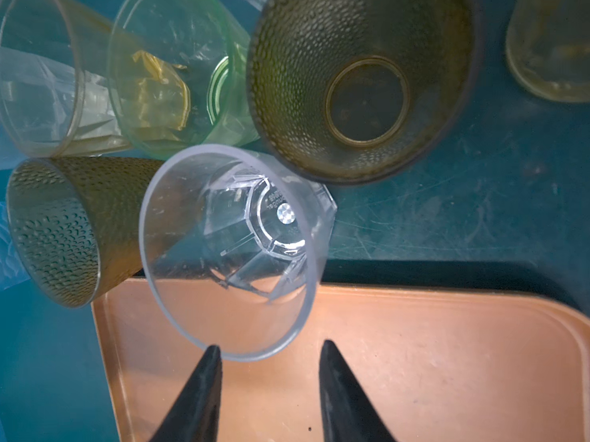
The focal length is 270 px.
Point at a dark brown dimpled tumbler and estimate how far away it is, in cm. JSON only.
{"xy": [380, 82], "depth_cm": 15.0}
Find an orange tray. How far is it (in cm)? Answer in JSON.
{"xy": [495, 377], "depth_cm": 14.8}
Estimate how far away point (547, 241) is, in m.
0.133
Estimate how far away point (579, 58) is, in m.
0.118
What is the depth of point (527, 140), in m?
0.131
